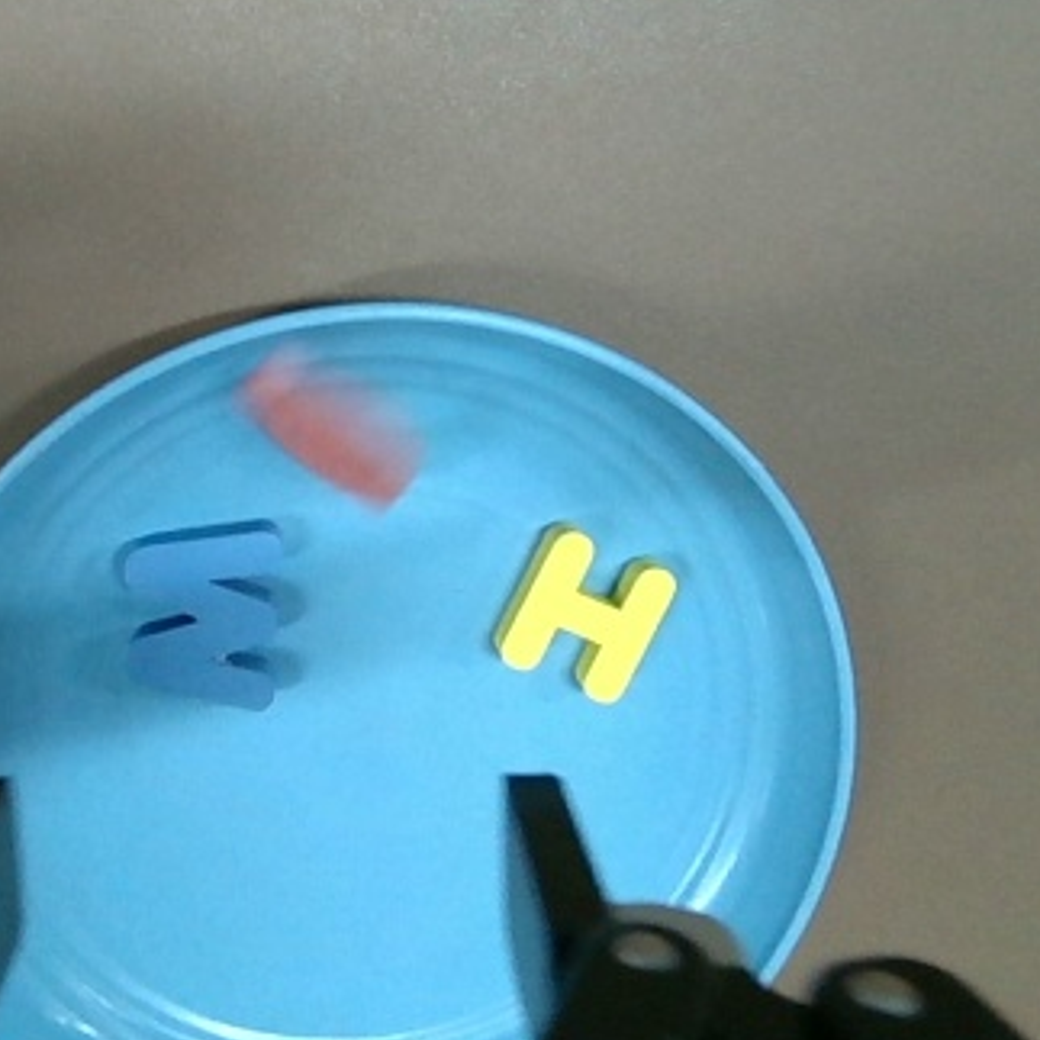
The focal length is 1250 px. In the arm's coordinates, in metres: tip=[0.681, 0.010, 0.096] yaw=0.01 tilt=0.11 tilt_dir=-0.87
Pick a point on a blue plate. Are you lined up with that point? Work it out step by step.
Blue plate: pixel (265, 893)
Spot straight below the gripper: (251, 575)
Error right in the image ≈ 0.001 m
Error up in the image ≈ -0.074 m
Image right, in the arm's axes = (cos(yaw), sin(yaw)) = (cos(0.01), sin(0.01)) = (1.000, 0.010)
Image up, in the arm's axes = (-sin(yaw), cos(yaw)) = (-0.010, 1.000)
Move = error right × image right + error up × image up = 0.001 × (1.000, 0.010) + (-0.074) × (-0.010, 1.000) = (0.002, -0.074) m
Goal = tip + move = (0.681, 0.010) + (0.002, -0.074) = (0.683, -0.064) m
Length of the move = √(0.002² + (-0.074)²) = 0.074 m
Lined up (within 0.02 m)? 0.074 ≥ 0.02, so no
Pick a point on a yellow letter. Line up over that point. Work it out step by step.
Yellow letter: pixel (552, 603)
Spot straight below the gripper: (251, 575)
Error right in the image ≈ 0.061 m
Error up in the image ≈ -0.009 m
Image right, in the arm's axes = (cos(yaw), sin(yaw)) = (cos(0.01), sin(0.01)) = (1.000, 0.010)
Image up, in the arm's axes = (-sin(yaw), cos(yaw)) = (-0.010, 1.000)
Move = error right × image right + error up × image up = 0.061 × (1.000, 0.010) + (-0.009) × (-0.010, 1.000) = (0.061, -0.008) m
Goal = tip + move = (0.681, 0.010) + (0.061, -0.008) = (0.742, 0.002) m
Length of the move = √(0.061² + (-0.008)²) = 0.062 m
Lined up before moving (within 0.02 m)? 0.062 ≥ 0.02, so no
